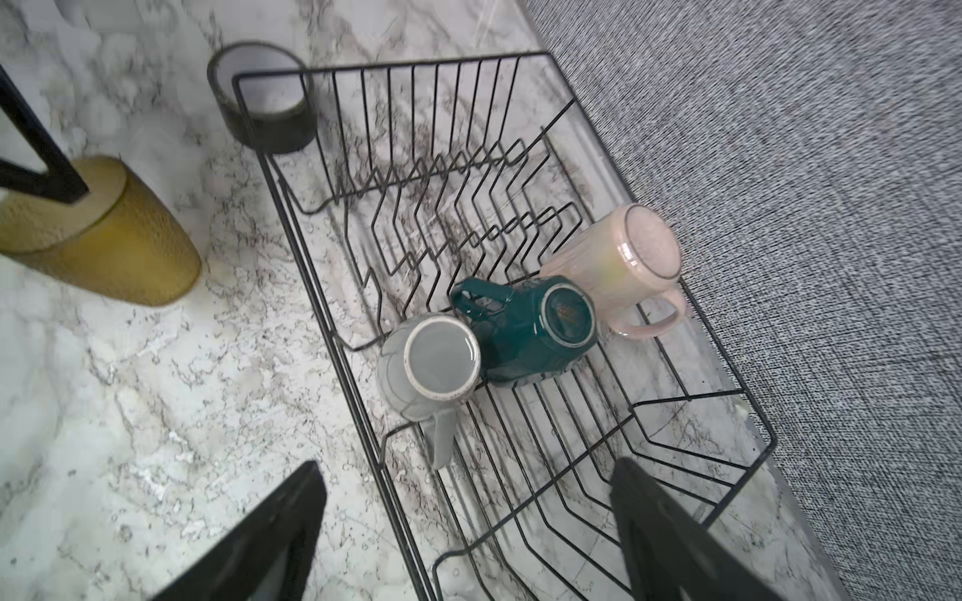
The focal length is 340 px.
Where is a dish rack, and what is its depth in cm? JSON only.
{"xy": [489, 182], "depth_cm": 46.1}
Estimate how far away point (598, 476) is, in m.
0.371
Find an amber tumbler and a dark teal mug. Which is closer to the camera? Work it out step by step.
Amber tumbler: at (111, 243), depth ≈ 22.6 cm
Dark teal mug: at (532, 322), depth ≈ 25.0 cm
Depths: 22.6 < 25.0
Answer: amber tumbler
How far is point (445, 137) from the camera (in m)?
0.461
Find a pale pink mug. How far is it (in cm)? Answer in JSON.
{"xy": [623, 259], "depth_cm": 29.7}
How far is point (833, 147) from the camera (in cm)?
34.9
